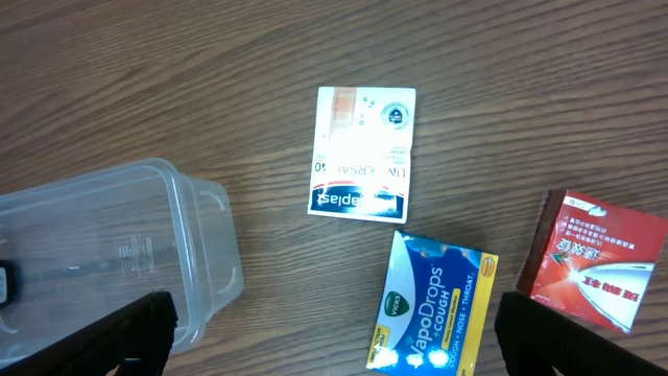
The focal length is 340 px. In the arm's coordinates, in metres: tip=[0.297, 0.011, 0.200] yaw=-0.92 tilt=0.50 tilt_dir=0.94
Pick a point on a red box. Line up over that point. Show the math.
Red box: pixel (597, 245)
Where the gripper would land: (367, 236)
Offset right in the image ≈ 0.169 m
Offset up in the image ≈ 0.001 m
Image right, in the arm's axes = (cos(yaw), sin(yaw)) = (cos(-0.92), sin(-0.92)) = (0.606, -0.796)
Image up, in the arm's axes = (-sin(yaw), cos(yaw)) = (0.796, 0.606)
Move = offset right × image right + offset up × image up = 0.169 × (0.606, -0.796) + 0.001 × (0.796, 0.606) = (0.103, -0.134) m
Target = tip + move = (0.297, 0.011) + (0.103, -0.134) = (0.400, -0.123) m
Length of the move = √(0.103² + (-0.134)²) = 0.169 m
Lined up already (within 0.02 m)? 0.169 ≥ 0.02, so no
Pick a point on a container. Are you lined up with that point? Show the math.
Container: pixel (117, 234)
Where the gripper would land: (367, 236)
Offset right in the image ≈ -0.257 m
Offset up in the image ≈ -0.006 m
Image right, in the arm's axes = (cos(yaw), sin(yaw)) = (cos(-0.92), sin(-0.92)) = (0.606, -0.796)
Image up, in the arm's axes = (-sin(yaw), cos(yaw)) = (0.796, 0.606)
Move = offset right × image right + offset up × image up = -0.257 × (0.606, -0.796) + (-0.006) × (0.796, 0.606) = (-0.161, 0.201) m
Target = tip + move = (0.297, 0.011) + (-0.161, 0.201) = (0.136, 0.212) m
Length of the move = √((-0.161)² + 0.201²) = 0.258 m
Lined up (within 0.02 m)? 0.258 ≥ 0.02, so no
